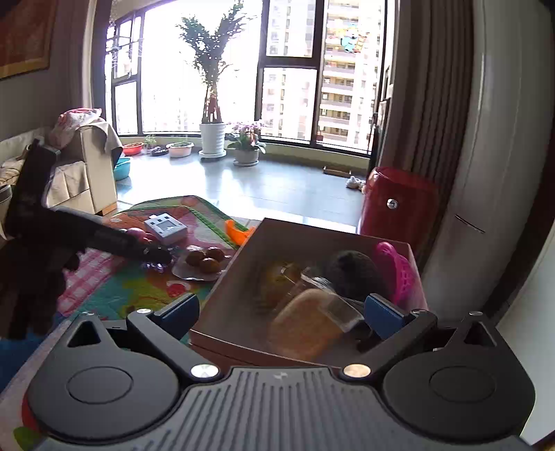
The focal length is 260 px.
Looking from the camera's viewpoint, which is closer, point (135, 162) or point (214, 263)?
point (214, 263)

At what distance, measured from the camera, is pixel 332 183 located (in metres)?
2.393

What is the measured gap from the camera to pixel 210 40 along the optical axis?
90.21 inches

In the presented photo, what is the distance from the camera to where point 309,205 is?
6.398 feet

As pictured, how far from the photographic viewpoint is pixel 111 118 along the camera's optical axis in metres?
3.372

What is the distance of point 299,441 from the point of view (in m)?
0.034

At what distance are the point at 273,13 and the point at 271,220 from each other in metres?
3.101

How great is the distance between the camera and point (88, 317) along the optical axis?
2.62 inches

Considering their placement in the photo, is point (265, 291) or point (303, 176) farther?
point (303, 176)

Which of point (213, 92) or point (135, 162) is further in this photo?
point (135, 162)

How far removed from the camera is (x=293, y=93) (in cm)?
263.8

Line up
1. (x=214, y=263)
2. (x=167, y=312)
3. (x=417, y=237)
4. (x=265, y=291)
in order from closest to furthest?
(x=167, y=312)
(x=265, y=291)
(x=214, y=263)
(x=417, y=237)

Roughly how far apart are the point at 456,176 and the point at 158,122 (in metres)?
3.688

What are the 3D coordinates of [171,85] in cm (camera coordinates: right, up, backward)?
(-147.5, 200.6, -286.7)

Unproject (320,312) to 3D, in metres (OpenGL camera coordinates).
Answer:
(0.034, -0.068, -0.218)

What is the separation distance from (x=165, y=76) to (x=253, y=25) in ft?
4.542

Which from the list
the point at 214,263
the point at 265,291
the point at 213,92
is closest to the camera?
the point at 265,291

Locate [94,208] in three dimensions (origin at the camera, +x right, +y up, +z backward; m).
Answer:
(-1.259, 0.177, -1.422)

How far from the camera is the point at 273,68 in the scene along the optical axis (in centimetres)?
254.1

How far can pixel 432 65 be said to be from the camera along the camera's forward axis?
0.713 m

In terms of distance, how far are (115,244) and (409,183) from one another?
2.575ft

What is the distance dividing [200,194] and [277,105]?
1527 mm

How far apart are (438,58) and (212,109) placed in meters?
2.407
